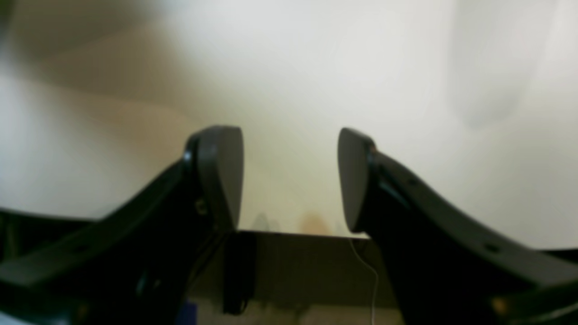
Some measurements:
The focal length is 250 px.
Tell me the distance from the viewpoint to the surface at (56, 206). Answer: Its depth is about 19.2 cm.
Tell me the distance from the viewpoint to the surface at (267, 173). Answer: Its depth is about 19.9 cm.
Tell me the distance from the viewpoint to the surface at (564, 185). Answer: Its depth is about 21.0 cm.
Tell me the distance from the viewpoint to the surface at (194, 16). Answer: Its depth is about 19.2 cm.
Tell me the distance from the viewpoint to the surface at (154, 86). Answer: Its depth is about 19.3 cm.
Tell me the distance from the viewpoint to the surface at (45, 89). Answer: Its depth is about 19.0 cm.
